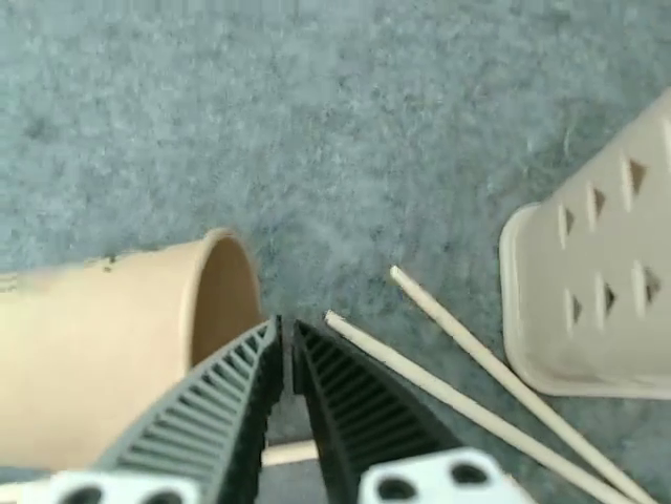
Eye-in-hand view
Say which is nearer to the lens: pixel (64, 47) or pixel (460, 337). Use a full sentence. -> Of the two, pixel (64, 47) and pixel (460, 337), the one nearest the camera is pixel (460, 337).
Estimate the distance from the camera to pixel (17, 179). Use a full sentence. -> The range from the camera to pixel (17, 179) is 19.9 centimetres.
distance from camera to pixel (310, 40)? Use a full sentence. -> In this image, the depth of pixel (310, 40) is roughly 20.5 centimetres.
Now find how far pixel (173, 18) is from pixel (240, 302). Use a full sentence. -> The distance of pixel (240, 302) from pixel (173, 18) is about 13.4 centimetres.
Between pixel (173, 18) and pixel (240, 302), which is at greater depth? Use a full sentence. -> As for pixel (173, 18) and pixel (240, 302), the farther away is pixel (173, 18).
Could you work out the distance between pixel (74, 25) and pixel (310, 40)? Use a full sentence. -> The straight-line distance between pixel (74, 25) and pixel (310, 40) is 11.1 centimetres.
